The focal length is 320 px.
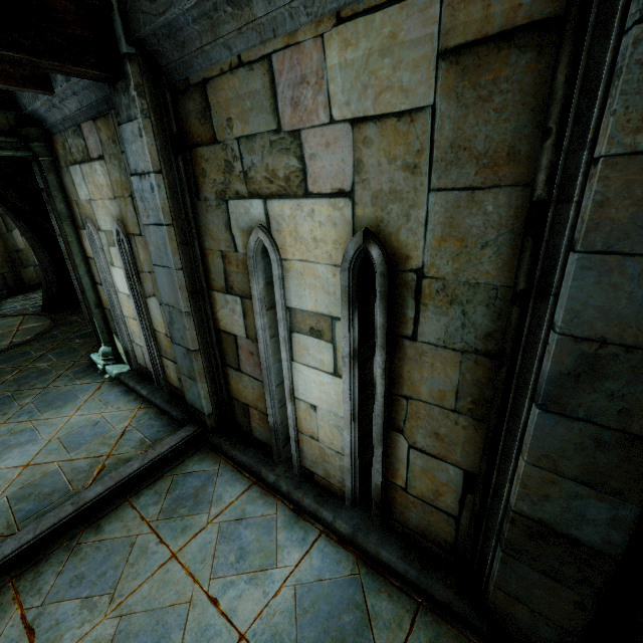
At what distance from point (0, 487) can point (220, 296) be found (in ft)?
11.0

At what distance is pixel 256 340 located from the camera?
124 inches

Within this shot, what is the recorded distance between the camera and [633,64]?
1.04m

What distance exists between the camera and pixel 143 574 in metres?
2.72

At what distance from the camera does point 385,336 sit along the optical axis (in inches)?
84.7

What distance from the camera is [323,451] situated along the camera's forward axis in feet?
10.1

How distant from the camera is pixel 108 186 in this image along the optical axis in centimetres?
401

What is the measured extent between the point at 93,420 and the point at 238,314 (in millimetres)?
3233

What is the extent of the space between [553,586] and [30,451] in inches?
218

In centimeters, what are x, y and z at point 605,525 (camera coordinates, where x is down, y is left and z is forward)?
(99, -137, 155)

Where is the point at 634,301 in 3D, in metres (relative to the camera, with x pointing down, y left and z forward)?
(-0.07, -1.19, 1.22)

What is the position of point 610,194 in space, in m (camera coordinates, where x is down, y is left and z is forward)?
(-0.46, -1.05, 1.17)

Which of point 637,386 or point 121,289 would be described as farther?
point 121,289

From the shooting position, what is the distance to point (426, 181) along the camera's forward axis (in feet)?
5.65

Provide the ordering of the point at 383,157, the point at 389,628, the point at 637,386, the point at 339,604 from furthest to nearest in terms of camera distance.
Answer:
1. the point at 339,604
2. the point at 389,628
3. the point at 383,157
4. the point at 637,386

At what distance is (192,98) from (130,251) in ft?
7.55

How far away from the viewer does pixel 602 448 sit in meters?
1.45

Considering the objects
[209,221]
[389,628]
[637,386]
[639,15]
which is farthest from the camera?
[209,221]

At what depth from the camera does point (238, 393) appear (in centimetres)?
371

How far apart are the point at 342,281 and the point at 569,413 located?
4.69ft

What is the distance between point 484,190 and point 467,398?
47.1 inches

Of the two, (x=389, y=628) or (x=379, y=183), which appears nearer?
(x=379, y=183)
